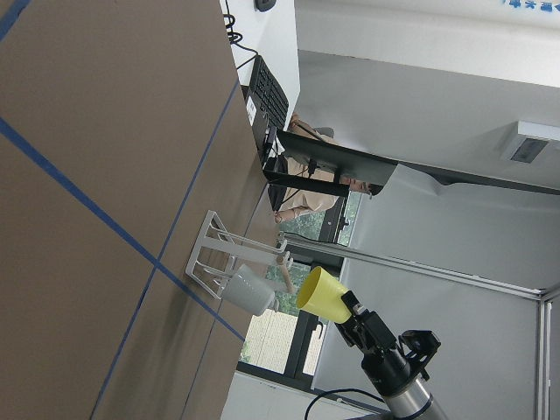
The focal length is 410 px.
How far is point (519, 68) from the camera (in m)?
2.158
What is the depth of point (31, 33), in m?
0.337
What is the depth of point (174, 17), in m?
0.538
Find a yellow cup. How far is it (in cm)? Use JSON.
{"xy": [321, 290], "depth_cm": 72.0}
